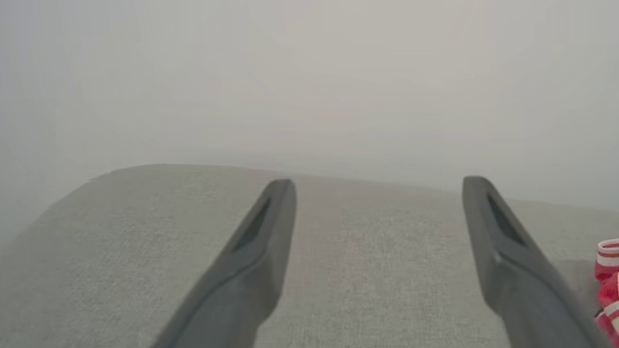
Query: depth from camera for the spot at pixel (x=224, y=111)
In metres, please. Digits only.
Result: 0.638
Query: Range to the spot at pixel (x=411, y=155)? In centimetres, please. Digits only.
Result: 63.9
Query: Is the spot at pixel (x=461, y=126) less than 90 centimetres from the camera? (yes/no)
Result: yes
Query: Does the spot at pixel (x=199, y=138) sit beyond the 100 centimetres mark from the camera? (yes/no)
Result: no
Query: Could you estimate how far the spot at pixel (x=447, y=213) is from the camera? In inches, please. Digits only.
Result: 16.3
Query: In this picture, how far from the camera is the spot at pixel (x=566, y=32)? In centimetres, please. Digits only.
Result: 51.0
